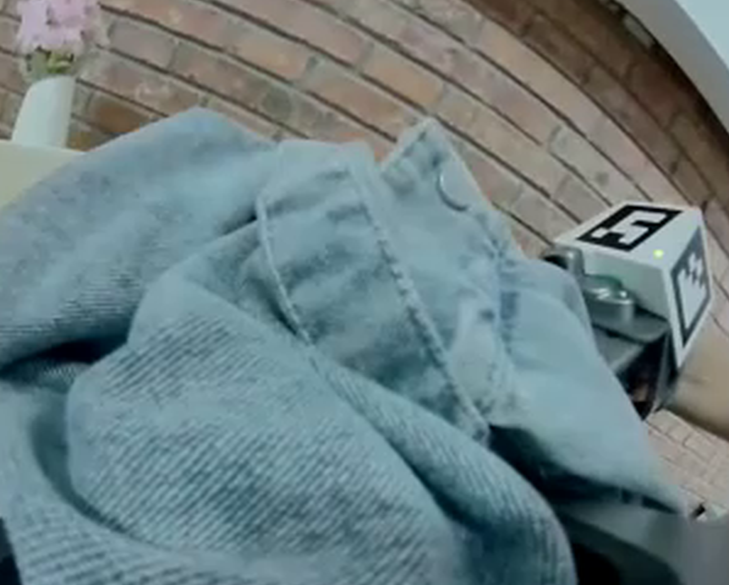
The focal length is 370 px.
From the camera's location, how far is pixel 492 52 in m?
0.484

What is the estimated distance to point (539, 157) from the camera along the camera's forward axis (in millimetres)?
545

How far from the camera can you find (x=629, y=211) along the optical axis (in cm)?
21.8

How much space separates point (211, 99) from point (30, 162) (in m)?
0.279

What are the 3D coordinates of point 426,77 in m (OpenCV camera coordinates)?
(0.093, -0.310, 0.495)

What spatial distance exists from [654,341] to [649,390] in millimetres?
31

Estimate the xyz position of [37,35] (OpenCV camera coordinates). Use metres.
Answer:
(-0.362, -0.306, 0.283)

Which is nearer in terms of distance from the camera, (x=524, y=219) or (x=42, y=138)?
(x=42, y=138)

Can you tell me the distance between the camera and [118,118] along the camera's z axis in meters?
0.478

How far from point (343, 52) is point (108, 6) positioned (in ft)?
1.226

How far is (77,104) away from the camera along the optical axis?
1.511ft

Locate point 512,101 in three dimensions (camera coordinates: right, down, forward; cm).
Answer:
(22.4, -28.7, 51.2)

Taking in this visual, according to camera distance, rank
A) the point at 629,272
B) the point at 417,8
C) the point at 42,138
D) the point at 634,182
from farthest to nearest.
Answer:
the point at 634,182 → the point at 417,8 → the point at 42,138 → the point at 629,272

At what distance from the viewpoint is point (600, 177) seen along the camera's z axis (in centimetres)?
56.0

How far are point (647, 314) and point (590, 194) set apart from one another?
1.613 ft

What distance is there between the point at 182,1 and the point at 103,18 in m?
0.133

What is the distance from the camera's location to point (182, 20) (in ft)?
1.434

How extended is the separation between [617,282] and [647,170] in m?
0.551

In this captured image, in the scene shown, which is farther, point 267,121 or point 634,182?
point 634,182

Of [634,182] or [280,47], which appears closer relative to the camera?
[280,47]

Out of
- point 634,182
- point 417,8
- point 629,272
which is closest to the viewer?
point 629,272

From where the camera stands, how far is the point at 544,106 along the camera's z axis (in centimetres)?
51.5

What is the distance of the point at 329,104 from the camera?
502mm
